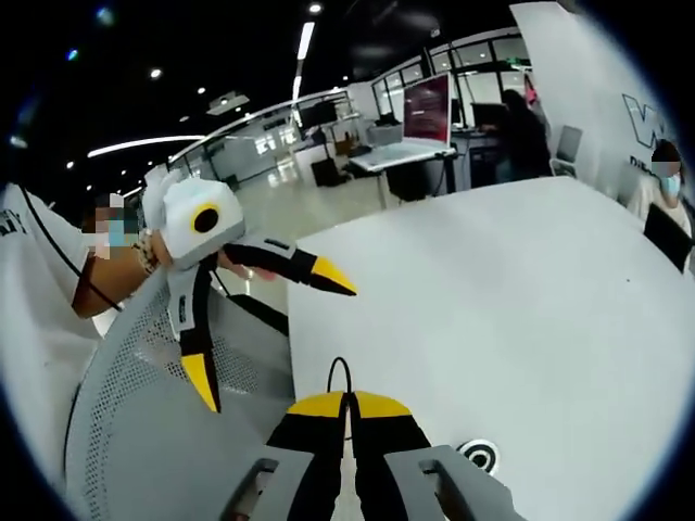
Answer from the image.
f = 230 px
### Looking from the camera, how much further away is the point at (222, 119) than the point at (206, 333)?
362.2 cm

